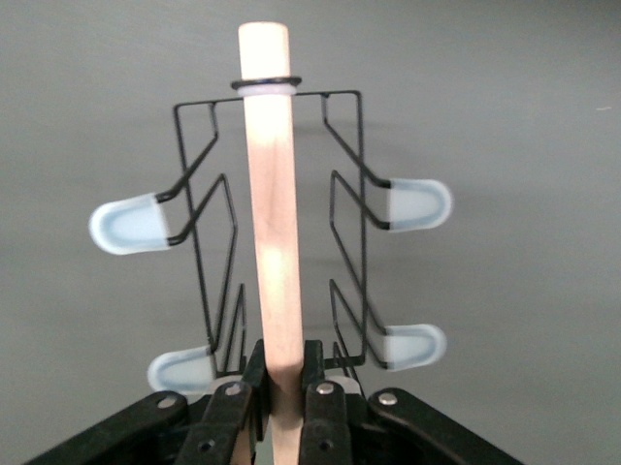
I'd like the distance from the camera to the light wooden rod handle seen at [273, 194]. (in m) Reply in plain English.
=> The distance between the lens and the light wooden rod handle seen at [273, 194] is 0.108 m.
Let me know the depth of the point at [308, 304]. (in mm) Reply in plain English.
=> The point at [308, 304] is at a depth of 473 mm.
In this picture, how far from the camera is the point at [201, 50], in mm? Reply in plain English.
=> Along the camera's viewing axis, the point at [201, 50] is 365 mm out.
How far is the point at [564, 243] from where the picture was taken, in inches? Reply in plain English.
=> The z-distance from the camera to the point at [564, 243] is 18.4 in.
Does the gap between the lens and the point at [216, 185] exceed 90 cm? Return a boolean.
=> false
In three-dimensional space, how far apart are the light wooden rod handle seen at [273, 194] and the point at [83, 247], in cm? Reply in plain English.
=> The real-world distance between the light wooden rod handle seen at [273, 194] and the point at [83, 247] is approximately 40.6 cm.
